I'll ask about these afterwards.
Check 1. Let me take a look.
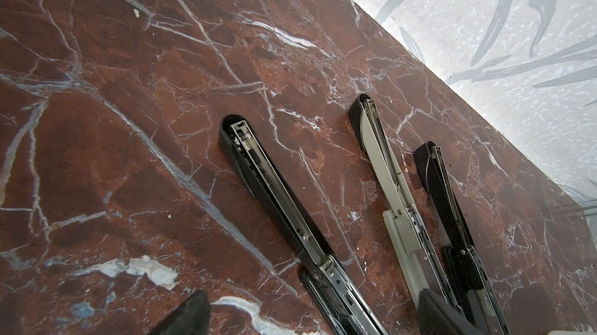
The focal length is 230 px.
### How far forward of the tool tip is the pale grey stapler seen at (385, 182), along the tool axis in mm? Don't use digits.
one hundred seventy-two millimetres

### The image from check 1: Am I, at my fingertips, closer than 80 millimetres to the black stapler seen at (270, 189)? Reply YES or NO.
NO

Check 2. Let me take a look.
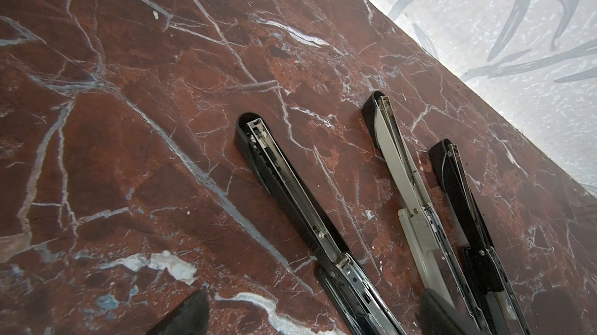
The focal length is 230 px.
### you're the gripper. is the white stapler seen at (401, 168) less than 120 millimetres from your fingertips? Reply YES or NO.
NO

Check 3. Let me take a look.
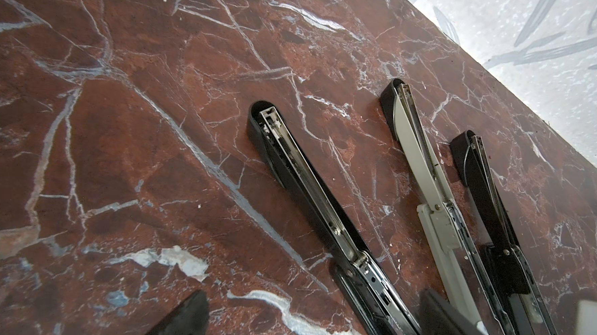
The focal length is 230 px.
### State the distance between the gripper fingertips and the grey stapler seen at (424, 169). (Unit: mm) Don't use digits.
one hundred ninety-eight millimetres

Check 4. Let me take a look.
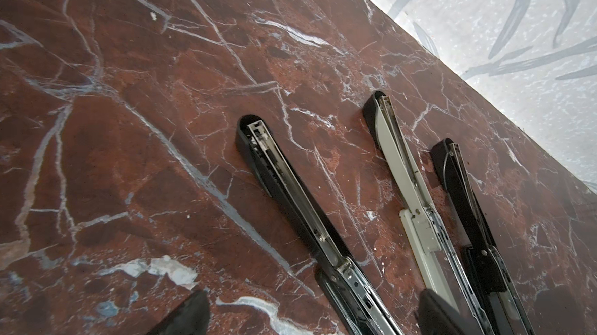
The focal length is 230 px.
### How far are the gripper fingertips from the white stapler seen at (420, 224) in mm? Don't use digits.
one hundred ninety-seven millimetres

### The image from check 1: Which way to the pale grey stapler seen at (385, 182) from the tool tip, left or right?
right

